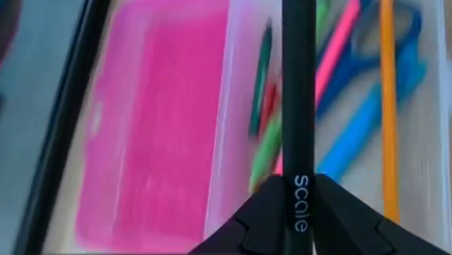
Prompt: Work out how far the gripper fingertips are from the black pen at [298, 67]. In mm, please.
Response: 41

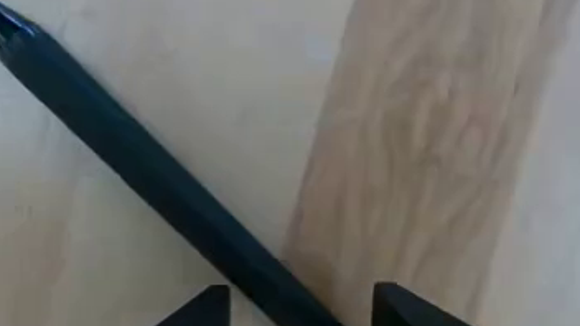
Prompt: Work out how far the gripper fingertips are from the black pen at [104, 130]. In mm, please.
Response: 54

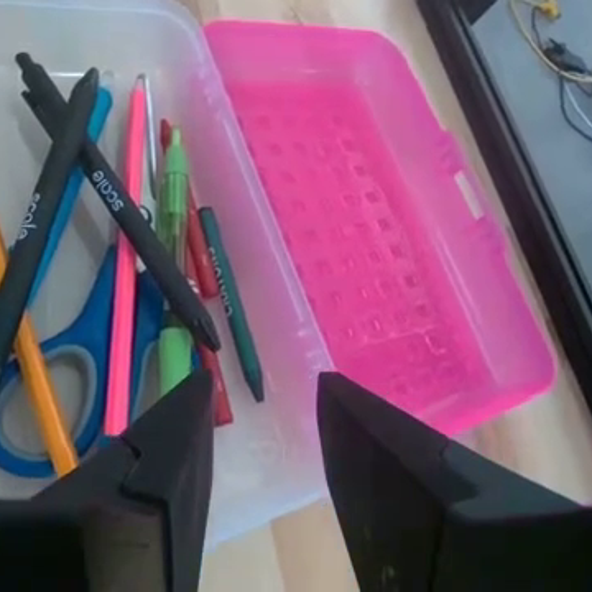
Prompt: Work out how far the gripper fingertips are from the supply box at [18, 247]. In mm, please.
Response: 108

